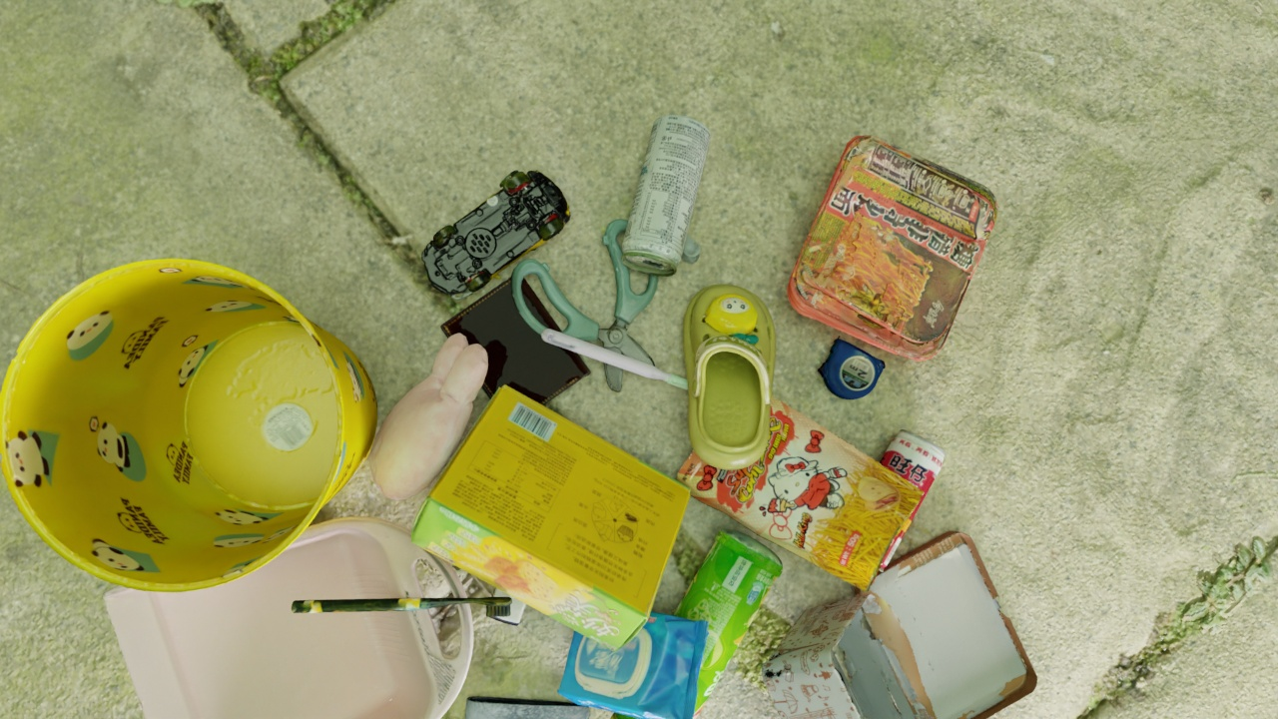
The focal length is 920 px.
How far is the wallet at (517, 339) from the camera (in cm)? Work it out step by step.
Edges: (480, 297), (552, 399)
True size parallel to the image plane ≈ 12.2 cm
Size in the image = √((552 - 480)² + (399 - 297)²) = 125 px
Depth = focal length · true size / size in the image = 920 · 12.2 / 125 = 89.8 cm
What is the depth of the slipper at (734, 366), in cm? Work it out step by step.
Edges: (728, 284), (728, 470)
True size parallel to the image plane ≈ 17.4 cm
Size in the image = 470 - 284 = 186 px
Depth = focal length · true size / size in the image = 920 · 17.4 / 186 = 86.1 cm
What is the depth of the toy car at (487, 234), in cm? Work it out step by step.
Edges: (428, 280), (558, 187)
True size parallel to the image plane ≈ 15.4 cm
Size in the image = √((558 - 428)² + (280 - 187)²) = 160 px
Depth = focal length · true size / size in the image = 920 · 15.4 / 160 = 88.5 cm
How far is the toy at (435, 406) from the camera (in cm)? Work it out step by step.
Edges: (479, 344), (383, 493)
True size parallel to the image plane ≈ 16.2 cm
Size in the image = √((479 - 383)² + (493 - 344)²) = 177 px
Depth = focal length · true size / size in the image = 920 · 16.2 / 177 = 84.2 cm
